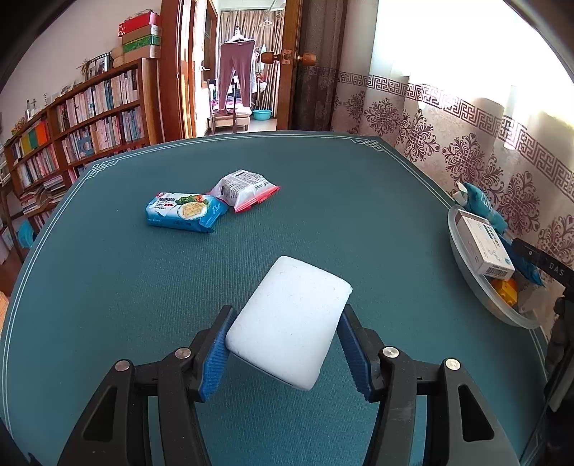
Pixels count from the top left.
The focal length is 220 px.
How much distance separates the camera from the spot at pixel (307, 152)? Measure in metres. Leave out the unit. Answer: 0.390
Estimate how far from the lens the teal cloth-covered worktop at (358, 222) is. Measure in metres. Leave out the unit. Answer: 0.260
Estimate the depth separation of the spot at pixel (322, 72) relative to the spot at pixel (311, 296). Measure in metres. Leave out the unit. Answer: 0.615
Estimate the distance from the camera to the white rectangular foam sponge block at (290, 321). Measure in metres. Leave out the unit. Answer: 0.098
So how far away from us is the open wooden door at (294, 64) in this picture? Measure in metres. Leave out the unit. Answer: 0.540
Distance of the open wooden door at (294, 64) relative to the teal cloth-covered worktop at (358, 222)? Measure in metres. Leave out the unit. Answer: 0.655
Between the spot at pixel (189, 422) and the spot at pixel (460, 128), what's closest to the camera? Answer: spot at pixel (189, 422)
